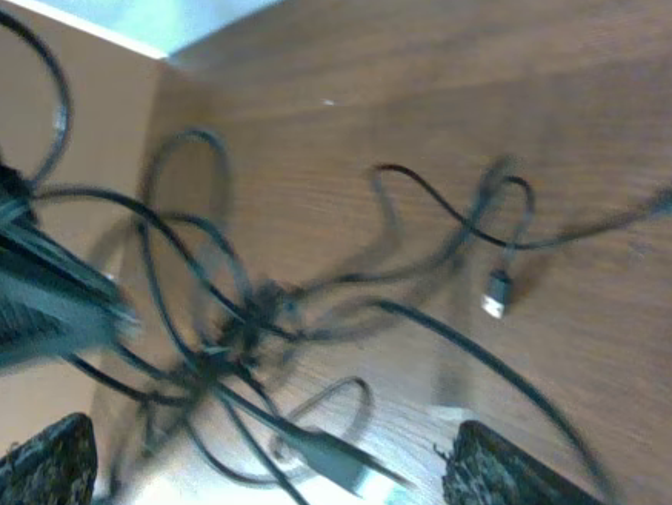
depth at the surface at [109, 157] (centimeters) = 86.4
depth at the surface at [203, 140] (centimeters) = 71.4
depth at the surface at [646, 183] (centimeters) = 28.5
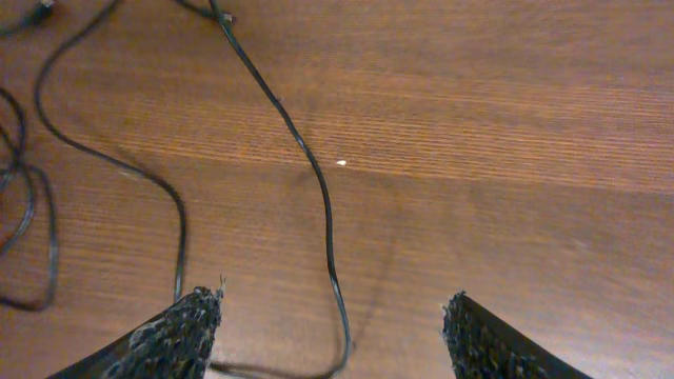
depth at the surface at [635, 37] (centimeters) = 20.6
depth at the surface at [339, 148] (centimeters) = 22.9
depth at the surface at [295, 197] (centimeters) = 23.2
